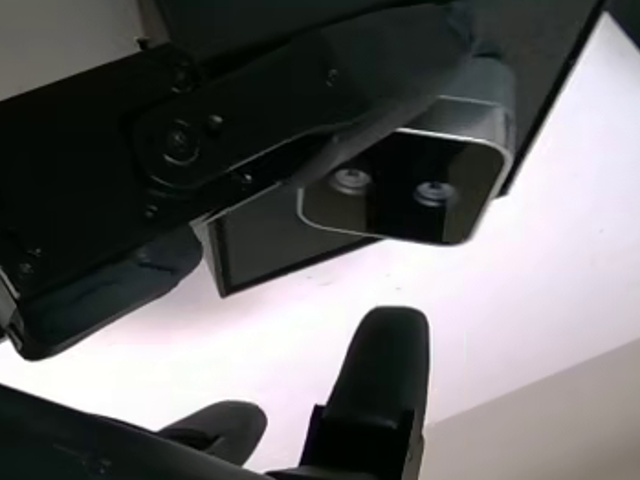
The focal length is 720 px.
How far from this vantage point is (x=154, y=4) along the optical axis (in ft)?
0.41

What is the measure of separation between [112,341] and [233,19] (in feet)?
0.56

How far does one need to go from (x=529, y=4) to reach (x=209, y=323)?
0.598ft

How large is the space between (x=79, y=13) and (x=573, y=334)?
0.58 meters

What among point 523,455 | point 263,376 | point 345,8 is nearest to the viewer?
point 345,8

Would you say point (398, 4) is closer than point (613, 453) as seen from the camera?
Yes

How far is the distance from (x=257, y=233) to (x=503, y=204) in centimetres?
17.4

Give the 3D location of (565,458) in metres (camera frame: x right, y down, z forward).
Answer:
(0.369, 0.332, 1.102)

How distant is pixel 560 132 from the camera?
0.29 m

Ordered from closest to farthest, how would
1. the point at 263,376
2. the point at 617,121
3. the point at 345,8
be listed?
the point at 345,8 → the point at 617,121 → the point at 263,376

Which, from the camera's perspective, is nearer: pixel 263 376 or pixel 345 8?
pixel 345 8

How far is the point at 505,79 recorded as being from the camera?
0.498 ft

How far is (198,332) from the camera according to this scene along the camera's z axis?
28.9 cm

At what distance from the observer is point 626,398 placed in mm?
1126

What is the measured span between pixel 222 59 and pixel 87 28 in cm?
4.5

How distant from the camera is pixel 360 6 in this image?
0.408 feet

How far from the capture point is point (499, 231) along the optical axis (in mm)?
346

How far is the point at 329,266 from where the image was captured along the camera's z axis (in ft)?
0.95

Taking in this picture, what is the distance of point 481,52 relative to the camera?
148 mm

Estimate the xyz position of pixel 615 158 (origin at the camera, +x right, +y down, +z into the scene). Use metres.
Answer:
(0.129, -0.035, 0.335)

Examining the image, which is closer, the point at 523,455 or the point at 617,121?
the point at 617,121

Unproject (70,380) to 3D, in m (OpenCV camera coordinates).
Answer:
(-0.099, 0.055, 0.274)

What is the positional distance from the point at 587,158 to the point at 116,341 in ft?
0.69
